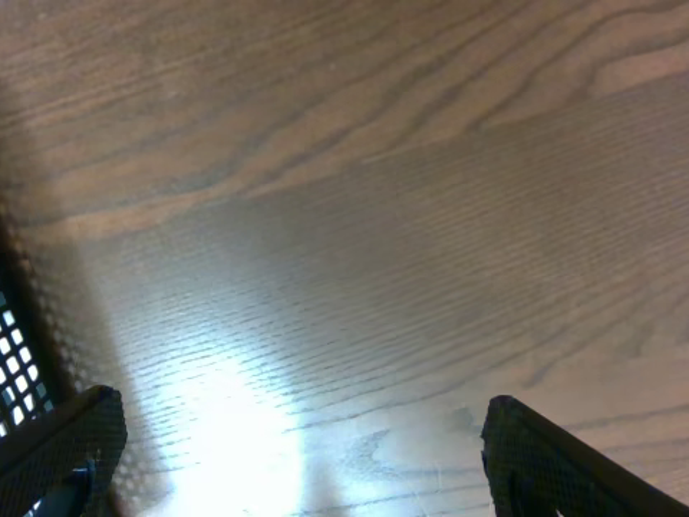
Seen from the camera, the point at <234, 473> lies at a depth of 32.4 cm.
The depth gap between the point at <151, 174> and the farther point at <421, 401> is 5.3 cm.
The 3D distance between the point at <353, 402> and the point at <421, 401> comes to 4.7 cm.
In the depth comparison of the point at <249, 122> and the point at <353, 402>, the closer one is the point at <249, 122>.
